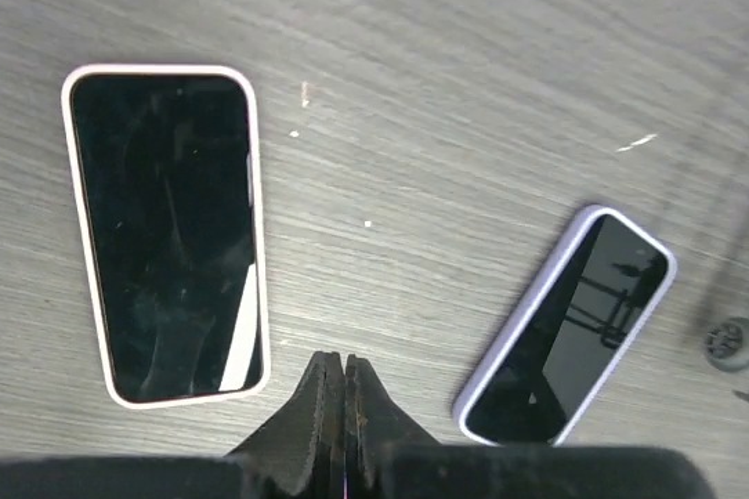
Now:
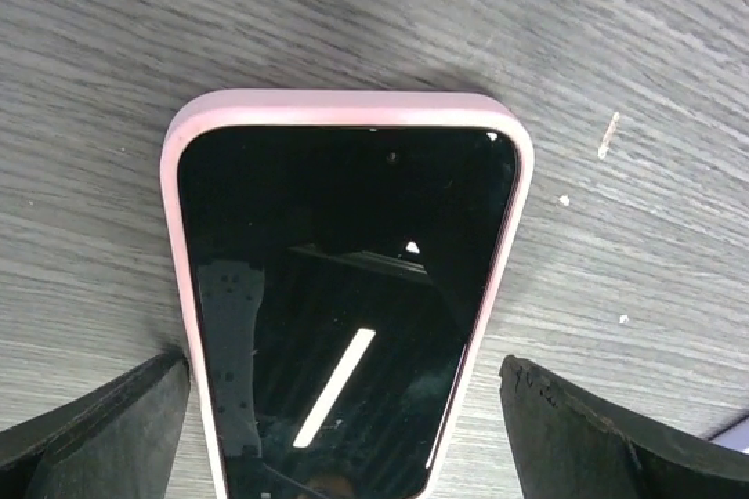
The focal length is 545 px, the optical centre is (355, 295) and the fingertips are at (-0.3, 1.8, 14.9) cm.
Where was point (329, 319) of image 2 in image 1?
[165, 204]
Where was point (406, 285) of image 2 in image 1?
[208, 180]
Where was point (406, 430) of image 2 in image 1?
[233, 301]
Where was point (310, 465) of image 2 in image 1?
[169, 336]
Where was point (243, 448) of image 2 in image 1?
[121, 317]
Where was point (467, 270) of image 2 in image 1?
[236, 163]
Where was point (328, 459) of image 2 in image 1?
[182, 331]
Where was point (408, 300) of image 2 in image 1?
[211, 191]
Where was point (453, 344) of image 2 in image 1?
[243, 220]
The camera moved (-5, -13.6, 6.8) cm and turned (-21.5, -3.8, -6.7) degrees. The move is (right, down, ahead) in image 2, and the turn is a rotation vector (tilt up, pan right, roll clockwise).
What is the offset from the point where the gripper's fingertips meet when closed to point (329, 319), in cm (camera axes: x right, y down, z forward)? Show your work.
Match in image 1: (165, 204)
Lens distortion: small
With the camera's turn undone = (165, 204) rotated by (21.5, 3.8, 6.7) degrees = (205, -51)
Shift in y = -51 - 319 = -370 px
Pixels from centre = -51 - 295 = -346 px
Depth = (focal length · move down - pixels from centre · move ahead) / shift = (545 · (-13.6) - (-346) · 6.8) / (-370) = (-7412 - (-2352.8)) / (-370) = -5059.2 / (-370) = 13.7 cm
Right of the camera = (x - centre x) · depth / focal length = (329 - 355) · 13.7 / 545 = -0.7 cm
Down from the camera = (y - centre y) · depth / focal length = (319 - 295) · 13.7 / 545 = 0.6 cm
Offset = (right, down, depth) - fingertips = (-0.7, 0.6, 13.7) - (-0.3, 1.8, 14.9) = (-0.4, -1.2, -1.2) cm
If I closed now, would that point be between the fingertips? maybe
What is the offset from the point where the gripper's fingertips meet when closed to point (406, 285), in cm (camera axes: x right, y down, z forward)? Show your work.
Match in image 1: (208, 180)
Lens distortion: small
With the camera's turn undone = (208, 180) rotated by (21.5, 3.8, 6.7) degrees = (254, -78)
Shift in y = -78 - 285 = -363 px
Pixels from centre = -78 - 295 = -373 px
Depth = (focal length · move down - pixels from centre · move ahead) / shift = (545 · (-13.6) - (-373) · 6.8) / (-363) = (-7412 - (-2536.4)) / (-363) = -4875.6 / (-363) = 13.4 cm
Right of the camera = (x - centre x) · depth / focal length = (406 - 355) · 13.4 / 545 = 1.3 cm
Down from the camera = (y - centre y) · depth / focal length = (285 - 295) · 13.4 / 545 = -0.2 cm
Offset = (right, down, depth) - fingertips = (1.3, -0.2, 13.4) - (-0.3, 1.8, 14.9) = (1.6, -2.0, -1.5) cm
If I closed now, would that point be between the fingertips? no
